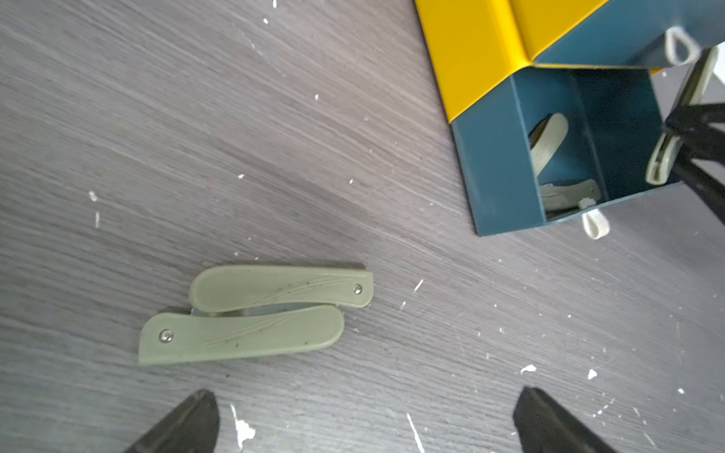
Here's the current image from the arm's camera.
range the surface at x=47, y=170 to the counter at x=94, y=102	3.9 centimetres
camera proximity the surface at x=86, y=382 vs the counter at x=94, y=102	The surface at x=86, y=382
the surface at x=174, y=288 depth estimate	15.9 centimetres
